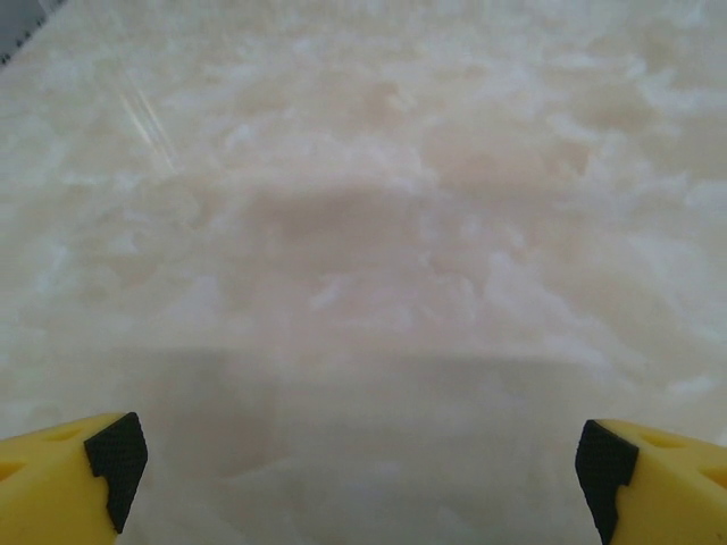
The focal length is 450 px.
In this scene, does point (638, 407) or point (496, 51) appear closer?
point (638, 407)

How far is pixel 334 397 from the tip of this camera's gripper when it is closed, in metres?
0.048

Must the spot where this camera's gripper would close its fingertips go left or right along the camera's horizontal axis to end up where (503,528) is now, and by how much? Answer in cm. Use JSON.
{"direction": "right", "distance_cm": 3.8}

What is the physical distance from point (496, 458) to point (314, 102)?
0.616ft

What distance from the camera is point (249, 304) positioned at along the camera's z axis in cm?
16.3

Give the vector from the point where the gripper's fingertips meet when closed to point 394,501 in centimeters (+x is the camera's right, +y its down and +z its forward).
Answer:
(1.0, 2.8, 2.9)

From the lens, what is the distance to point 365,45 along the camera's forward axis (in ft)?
0.854

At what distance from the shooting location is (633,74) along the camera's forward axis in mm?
223

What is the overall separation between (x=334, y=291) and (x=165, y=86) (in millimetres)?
177

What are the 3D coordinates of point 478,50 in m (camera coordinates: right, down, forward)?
(0.068, -0.126, 0.247)

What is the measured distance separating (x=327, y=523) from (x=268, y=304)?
7.5cm

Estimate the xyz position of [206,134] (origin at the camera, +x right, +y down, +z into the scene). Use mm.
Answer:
(-76, -72, 225)

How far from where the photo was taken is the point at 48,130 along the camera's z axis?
239 millimetres

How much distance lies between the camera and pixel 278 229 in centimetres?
18.3

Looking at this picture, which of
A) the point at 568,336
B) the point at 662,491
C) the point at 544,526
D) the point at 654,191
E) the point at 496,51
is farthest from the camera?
the point at 496,51

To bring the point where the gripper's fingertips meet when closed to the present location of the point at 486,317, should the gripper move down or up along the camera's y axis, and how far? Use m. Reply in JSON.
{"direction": "up", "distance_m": 0.020}

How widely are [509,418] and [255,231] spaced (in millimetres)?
118

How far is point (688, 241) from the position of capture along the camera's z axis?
0.535ft

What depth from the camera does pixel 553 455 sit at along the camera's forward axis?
4.95 inches

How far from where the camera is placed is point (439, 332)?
151 mm

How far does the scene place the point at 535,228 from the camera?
0.566ft

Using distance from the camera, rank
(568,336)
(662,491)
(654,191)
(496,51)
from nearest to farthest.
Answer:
1. (662,491)
2. (568,336)
3. (654,191)
4. (496,51)

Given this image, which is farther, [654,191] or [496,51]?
[496,51]

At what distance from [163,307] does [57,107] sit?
6.64 inches

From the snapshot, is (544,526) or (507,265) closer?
(544,526)

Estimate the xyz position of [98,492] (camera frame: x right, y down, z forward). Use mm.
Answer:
(-47, 39, 80)

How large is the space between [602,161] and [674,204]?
1.30 inches
